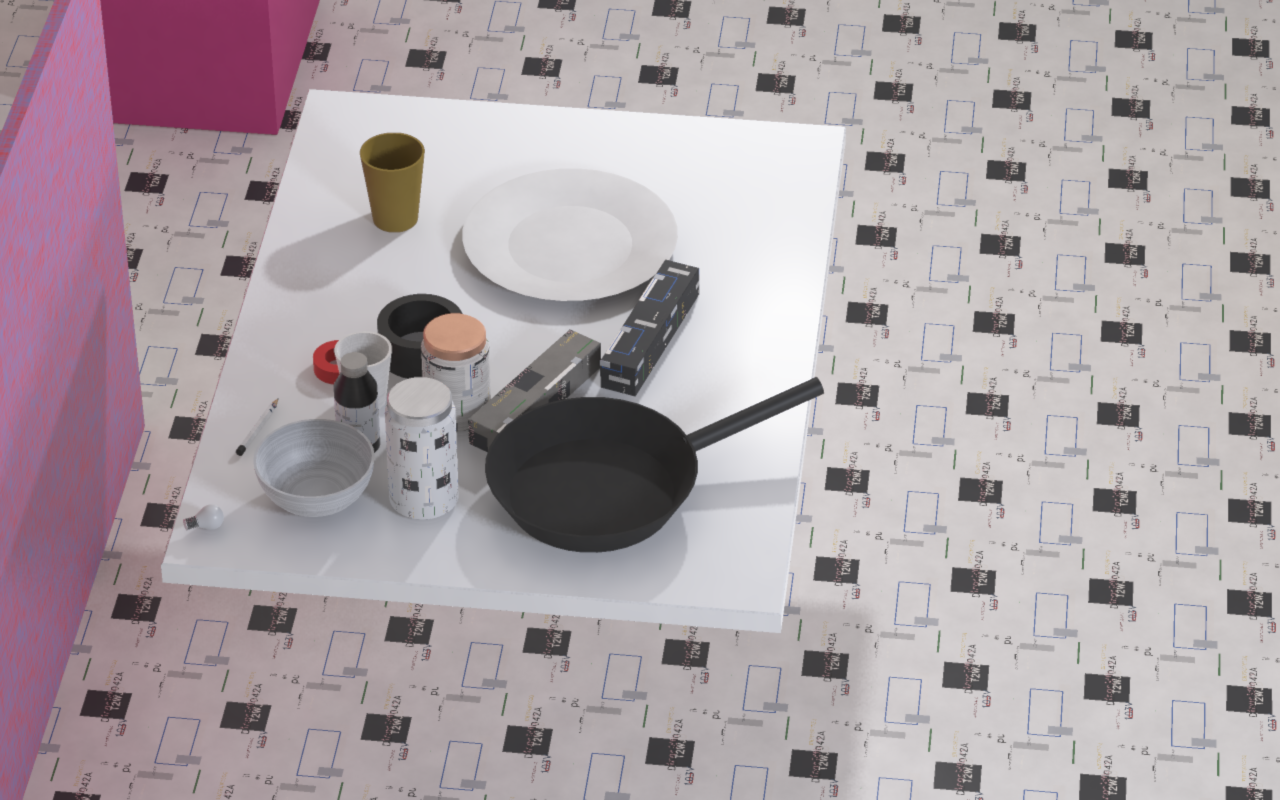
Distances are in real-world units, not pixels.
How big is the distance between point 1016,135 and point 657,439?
1658 millimetres

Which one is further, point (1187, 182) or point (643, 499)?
point (1187, 182)

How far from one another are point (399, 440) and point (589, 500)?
239 millimetres

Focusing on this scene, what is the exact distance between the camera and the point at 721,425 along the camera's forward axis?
451.4 centimetres

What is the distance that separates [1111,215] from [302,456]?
1.775 metres

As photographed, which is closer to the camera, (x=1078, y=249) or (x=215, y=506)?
(x=215, y=506)

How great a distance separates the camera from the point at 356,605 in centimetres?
524.5

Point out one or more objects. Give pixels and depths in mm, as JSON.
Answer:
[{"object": "bowl", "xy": [314, 466], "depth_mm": 4522}]

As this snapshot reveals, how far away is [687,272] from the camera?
4741 mm

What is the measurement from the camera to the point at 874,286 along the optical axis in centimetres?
575.9

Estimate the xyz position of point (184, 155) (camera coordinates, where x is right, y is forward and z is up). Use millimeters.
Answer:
(-687, 5999, 369)

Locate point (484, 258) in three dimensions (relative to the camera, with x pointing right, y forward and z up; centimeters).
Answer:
(-18.8, 480.6, 17.1)

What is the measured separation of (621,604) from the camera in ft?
14.335

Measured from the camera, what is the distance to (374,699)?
5111 millimetres

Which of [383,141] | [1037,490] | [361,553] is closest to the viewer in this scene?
[361,553]

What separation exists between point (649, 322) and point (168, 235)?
54.43 inches

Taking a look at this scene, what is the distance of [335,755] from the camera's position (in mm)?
5034

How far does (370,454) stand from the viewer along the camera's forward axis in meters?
4.474
